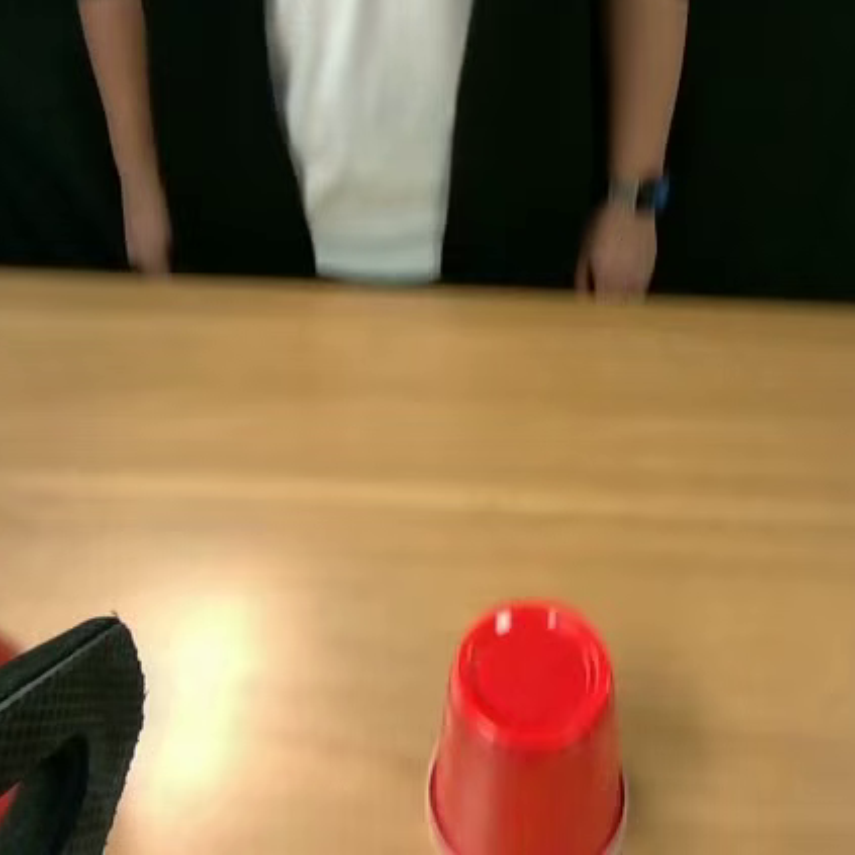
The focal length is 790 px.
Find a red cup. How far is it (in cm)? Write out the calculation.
Location: (528, 783)
Edge pixels: (443, 728), (615, 728)
Size in the image = 615 − 443 = 172 px
Real size ≈ 6.7 cm
Depth = focal length × real size / size in the image = 790 × 6.7 / 172 = 30.8 cm
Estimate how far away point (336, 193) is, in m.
0.69
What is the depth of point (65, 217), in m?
0.86
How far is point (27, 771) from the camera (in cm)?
7.5
